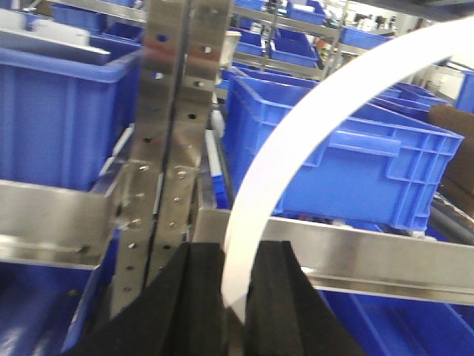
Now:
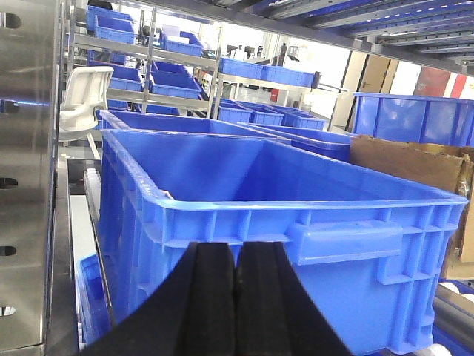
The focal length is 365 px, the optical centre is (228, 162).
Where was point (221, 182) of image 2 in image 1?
hidden
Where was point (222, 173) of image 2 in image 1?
hidden
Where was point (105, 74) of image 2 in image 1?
[233, 38]
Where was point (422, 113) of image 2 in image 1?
out of view
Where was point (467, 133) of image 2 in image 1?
out of view
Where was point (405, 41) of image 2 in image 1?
out of view
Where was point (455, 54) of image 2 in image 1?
out of view
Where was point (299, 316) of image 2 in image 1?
on the gripper
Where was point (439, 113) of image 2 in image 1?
out of view
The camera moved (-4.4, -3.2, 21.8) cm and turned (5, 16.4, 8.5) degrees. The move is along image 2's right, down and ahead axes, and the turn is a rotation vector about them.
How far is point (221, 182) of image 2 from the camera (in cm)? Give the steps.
Match in image 1: hidden, so can't triangulate
Estimated depth ~ 71.2 cm
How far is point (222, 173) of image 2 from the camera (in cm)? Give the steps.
Match in image 1: hidden, so can't triangulate
Estimated depth ~ 71.0 cm
